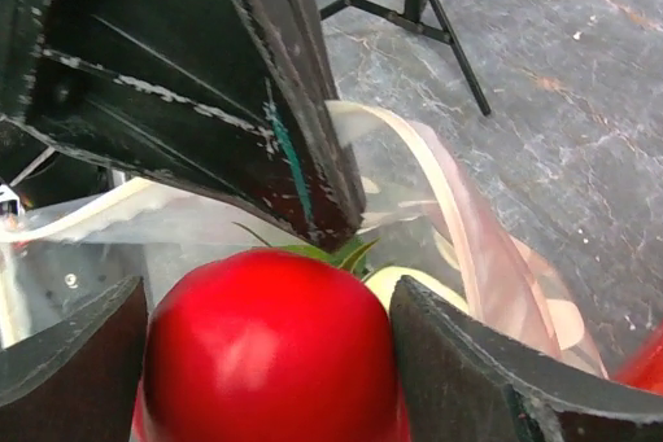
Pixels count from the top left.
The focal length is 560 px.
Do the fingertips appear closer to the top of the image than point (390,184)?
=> No.
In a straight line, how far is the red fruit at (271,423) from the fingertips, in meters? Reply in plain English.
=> The red fruit at (271,423) is located 0.043 m from the end effector's fingertips.
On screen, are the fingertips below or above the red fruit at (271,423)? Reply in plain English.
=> The fingertips appear above the red fruit at (271,423) in the camera image.
